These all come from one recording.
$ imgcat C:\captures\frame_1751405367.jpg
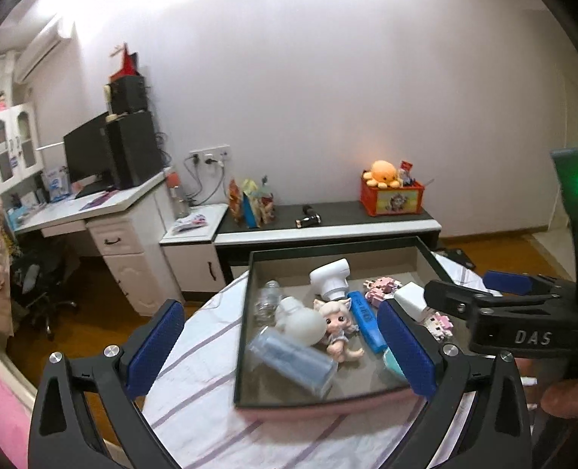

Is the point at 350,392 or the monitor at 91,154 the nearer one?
The nearer one is the point at 350,392.
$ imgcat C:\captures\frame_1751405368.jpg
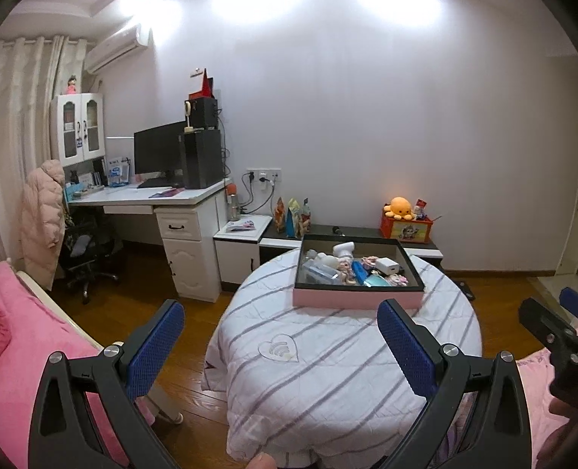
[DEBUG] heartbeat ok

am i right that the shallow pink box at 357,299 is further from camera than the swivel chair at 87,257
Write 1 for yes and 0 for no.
0
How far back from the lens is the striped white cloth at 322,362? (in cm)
33.1cm or so.
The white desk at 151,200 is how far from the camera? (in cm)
The white desk at 151,200 sits about 120.7cm away.
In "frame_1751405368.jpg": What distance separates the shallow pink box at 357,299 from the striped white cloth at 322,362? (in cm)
They're about 15.6cm apart.
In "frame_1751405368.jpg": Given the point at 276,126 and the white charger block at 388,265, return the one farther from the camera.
The point at 276,126, by depth.
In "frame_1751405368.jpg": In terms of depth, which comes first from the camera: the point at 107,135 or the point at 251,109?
Going with the point at 251,109.
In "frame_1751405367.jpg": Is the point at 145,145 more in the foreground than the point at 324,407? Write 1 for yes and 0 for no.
0
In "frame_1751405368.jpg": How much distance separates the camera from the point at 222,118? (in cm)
I'd estimate 147.0cm.
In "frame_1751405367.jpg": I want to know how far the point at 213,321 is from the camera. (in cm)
It's about 30.4cm away.
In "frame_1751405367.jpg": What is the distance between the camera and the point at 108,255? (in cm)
It's roughly 90.1cm from the lens.
